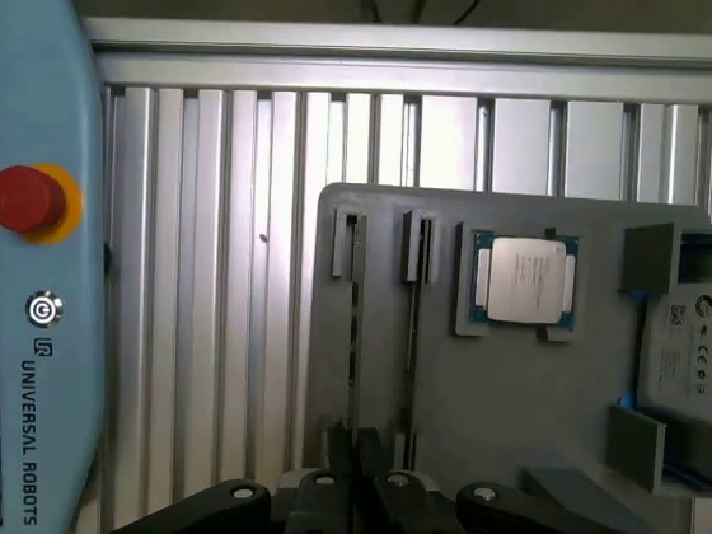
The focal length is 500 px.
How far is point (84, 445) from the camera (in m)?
0.237
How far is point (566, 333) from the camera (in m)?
0.253
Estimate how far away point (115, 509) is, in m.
0.275
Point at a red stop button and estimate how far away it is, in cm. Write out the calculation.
Position in the image: (24, 198)
Edge pixels: (11, 229), (40, 171)
Span in the image = √((40 − 11)² + (229 − 171)²) = 65 px
Actual span ≈ 2.8 cm
Distance from the camera = focal length × actual span ÷ span in the image = 500 × 2.8 ÷ 65 = 21.5 cm
